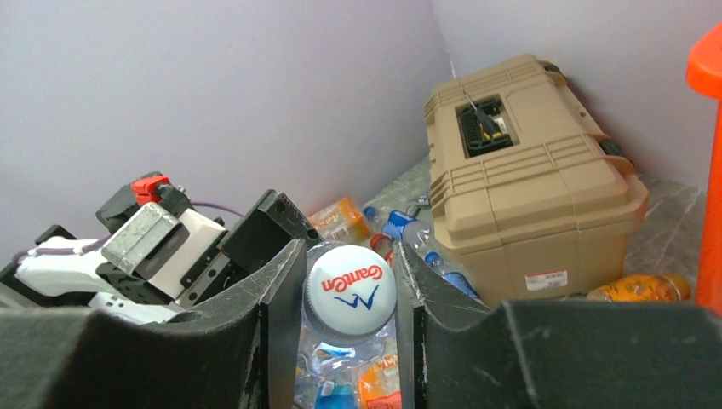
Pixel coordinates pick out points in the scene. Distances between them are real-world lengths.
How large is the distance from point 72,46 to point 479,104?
67.0 cm

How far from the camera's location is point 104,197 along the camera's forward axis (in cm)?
66.8

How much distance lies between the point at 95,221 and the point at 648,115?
3.252 ft

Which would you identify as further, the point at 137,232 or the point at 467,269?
the point at 467,269

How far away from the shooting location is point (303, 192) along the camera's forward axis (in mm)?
869

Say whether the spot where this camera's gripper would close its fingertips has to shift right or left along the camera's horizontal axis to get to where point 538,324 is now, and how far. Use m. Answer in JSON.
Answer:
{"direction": "right", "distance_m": 0.022}

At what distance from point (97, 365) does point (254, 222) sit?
0.243m

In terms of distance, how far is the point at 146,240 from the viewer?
222mm

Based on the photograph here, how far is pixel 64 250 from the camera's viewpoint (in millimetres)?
439

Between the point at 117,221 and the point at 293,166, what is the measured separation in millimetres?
556

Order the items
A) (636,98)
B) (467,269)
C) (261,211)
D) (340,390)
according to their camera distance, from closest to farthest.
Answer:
(261,211) → (467,269) → (340,390) → (636,98)

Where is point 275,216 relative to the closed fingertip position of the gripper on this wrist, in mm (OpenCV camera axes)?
(-64, -8, 129)

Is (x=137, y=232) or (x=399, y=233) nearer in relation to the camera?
(x=137, y=232)

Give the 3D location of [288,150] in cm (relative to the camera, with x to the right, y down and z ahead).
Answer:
(-17.5, -11.5, 81.3)

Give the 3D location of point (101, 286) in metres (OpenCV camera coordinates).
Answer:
(-0.293, 0.092, 0.402)

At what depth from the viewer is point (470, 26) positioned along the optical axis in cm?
82.0

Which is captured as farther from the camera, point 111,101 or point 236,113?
point 236,113

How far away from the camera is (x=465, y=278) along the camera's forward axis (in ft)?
1.953

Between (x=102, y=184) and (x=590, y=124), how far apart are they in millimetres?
807

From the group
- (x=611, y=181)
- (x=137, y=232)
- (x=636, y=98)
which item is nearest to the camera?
(x=137, y=232)

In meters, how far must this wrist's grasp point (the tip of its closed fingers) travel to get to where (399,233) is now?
0.602

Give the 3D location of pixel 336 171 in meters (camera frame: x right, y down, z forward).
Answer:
(-0.075, -0.075, 0.894)

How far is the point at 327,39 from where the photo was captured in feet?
2.528

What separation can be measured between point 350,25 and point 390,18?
0.342 ft

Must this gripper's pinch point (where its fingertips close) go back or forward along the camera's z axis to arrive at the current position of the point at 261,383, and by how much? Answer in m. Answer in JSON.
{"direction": "back", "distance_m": 0.068}

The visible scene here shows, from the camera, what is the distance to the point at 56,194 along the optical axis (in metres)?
0.630

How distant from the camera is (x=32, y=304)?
0.464 m
